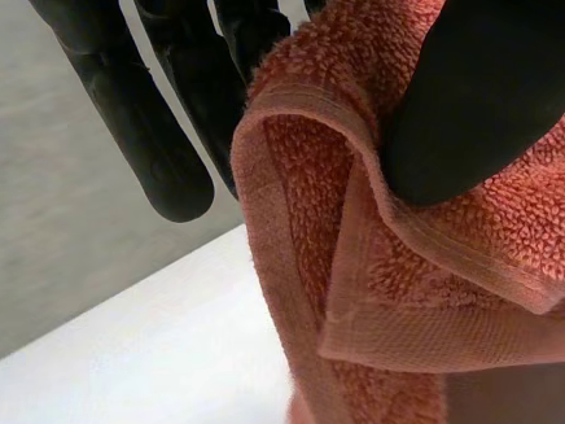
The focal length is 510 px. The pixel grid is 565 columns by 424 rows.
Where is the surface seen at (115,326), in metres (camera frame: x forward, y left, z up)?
(0.606, 0.193, -0.133)

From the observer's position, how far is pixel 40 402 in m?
0.504

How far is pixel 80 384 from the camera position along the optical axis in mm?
505

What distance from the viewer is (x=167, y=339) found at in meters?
0.522

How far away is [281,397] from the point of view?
1.218 ft

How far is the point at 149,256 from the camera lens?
72.2cm

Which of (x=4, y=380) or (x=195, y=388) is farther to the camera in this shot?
(x=4, y=380)

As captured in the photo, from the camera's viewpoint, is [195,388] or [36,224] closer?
[195,388]

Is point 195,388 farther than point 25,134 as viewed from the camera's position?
No

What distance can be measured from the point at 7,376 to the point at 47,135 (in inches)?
11.23

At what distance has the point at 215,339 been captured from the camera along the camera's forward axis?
1.588 ft

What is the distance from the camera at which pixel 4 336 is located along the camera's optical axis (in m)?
0.649

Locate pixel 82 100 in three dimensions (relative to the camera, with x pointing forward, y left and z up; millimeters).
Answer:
(656, 251, 140)

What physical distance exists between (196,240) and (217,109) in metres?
0.632

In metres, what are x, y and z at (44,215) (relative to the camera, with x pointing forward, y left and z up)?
(0.652, 0.295, -0.005)

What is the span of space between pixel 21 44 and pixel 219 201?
0.316 meters

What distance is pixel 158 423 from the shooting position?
15.74 inches

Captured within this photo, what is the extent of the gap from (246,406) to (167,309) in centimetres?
23.8

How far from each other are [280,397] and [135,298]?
343 millimetres

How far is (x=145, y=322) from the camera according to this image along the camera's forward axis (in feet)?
1.915

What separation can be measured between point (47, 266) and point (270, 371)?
388 millimetres
